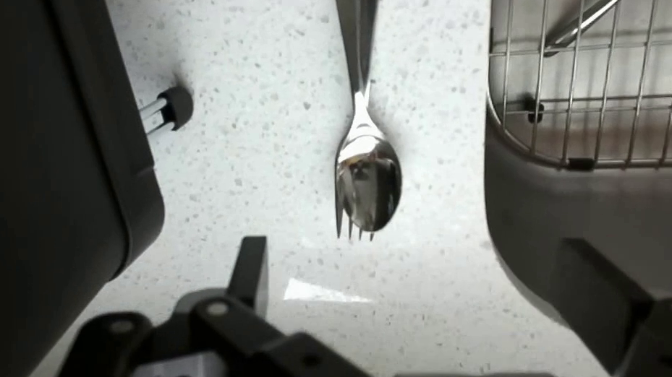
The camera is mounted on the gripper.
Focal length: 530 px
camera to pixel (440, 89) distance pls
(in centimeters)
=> Depth: 25.9 cm.
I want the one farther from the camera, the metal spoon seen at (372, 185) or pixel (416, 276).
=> Pixel (416, 276) is the more distant one.
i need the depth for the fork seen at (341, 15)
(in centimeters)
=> 24.8 cm or so.
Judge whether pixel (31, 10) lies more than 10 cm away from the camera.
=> Yes
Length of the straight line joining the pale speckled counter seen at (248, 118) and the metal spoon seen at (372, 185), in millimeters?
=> Estimated: 76 mm.
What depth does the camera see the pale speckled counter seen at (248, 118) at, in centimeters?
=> About 27.8 cm from the camera.
